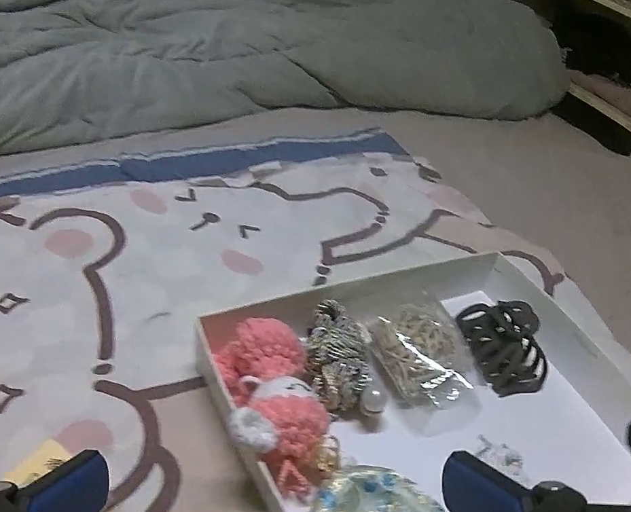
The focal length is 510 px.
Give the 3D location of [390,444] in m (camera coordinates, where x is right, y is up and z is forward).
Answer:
(0.055, -0.133, 0.340)

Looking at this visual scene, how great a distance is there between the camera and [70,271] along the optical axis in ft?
1.372

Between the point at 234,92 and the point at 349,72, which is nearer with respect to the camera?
the point at 234,92

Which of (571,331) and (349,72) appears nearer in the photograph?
(571,331)

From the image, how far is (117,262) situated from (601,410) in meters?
0.467

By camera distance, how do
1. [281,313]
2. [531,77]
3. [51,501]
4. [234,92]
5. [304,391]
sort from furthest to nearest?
[531,77], [234,92], [281,313], [304,391], [51,501]

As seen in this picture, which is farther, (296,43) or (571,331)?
(296,43)

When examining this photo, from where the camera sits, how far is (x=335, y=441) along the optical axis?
296 millimetres

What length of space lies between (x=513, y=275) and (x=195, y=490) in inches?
14.22

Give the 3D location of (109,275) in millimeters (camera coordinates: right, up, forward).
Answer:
(-183, -14, 425)

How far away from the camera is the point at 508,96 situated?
104.1 centimetres

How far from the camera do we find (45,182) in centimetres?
52.6

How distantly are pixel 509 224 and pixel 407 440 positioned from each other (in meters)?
0.432

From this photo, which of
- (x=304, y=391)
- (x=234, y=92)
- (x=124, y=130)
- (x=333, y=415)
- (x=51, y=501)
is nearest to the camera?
(x=51, y=501)

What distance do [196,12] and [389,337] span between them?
0.705m

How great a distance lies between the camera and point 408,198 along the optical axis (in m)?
0.627

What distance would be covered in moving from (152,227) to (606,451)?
1.580 ft

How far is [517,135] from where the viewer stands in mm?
994

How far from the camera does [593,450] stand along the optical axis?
36.4 centimetres

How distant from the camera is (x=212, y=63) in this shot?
0.748 meters

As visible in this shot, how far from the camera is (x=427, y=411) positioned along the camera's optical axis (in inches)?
14.61

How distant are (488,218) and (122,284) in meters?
0.487

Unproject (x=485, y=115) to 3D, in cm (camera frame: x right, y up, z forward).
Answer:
(36.7, 31.0, 102.2)
